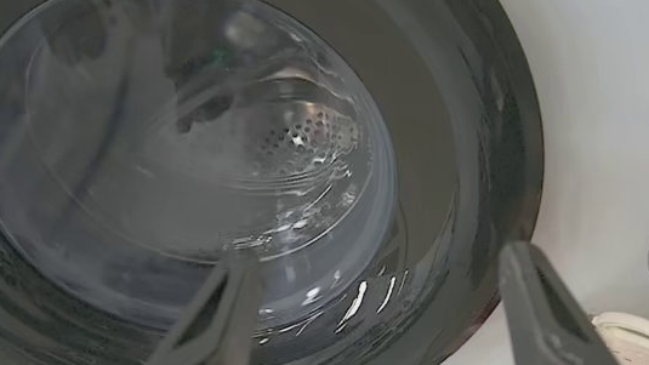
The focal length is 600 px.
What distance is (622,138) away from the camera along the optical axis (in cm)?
40.5

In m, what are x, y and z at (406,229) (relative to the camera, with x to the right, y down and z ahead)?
(0.060, 0.035, 0.424)

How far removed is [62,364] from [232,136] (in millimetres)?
239

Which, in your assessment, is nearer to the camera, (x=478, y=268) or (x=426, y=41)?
(x=426, y=41)

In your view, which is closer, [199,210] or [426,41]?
[426,41]

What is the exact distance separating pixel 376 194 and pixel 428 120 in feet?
0.27

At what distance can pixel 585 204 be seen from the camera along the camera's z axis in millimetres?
438

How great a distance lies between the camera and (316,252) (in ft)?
1.59

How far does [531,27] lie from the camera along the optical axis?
0.36 m

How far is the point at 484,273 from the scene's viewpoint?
0.43m

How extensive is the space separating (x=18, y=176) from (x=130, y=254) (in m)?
0.11

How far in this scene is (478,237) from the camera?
40.9cm

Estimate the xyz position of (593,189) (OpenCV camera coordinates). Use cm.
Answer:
(20.2, 0.6, 43.0)

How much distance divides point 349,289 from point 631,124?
0.800ft

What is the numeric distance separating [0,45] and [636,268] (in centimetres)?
49.6

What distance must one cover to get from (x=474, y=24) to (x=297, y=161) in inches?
7.49

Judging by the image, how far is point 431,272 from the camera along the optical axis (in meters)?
0.44

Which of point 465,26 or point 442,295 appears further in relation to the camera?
point 442,295

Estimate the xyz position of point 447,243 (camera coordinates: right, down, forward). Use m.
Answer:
(0.088, 0.044, 0.420)

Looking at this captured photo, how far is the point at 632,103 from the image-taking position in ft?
1.28

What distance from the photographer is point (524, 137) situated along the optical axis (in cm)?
35.7
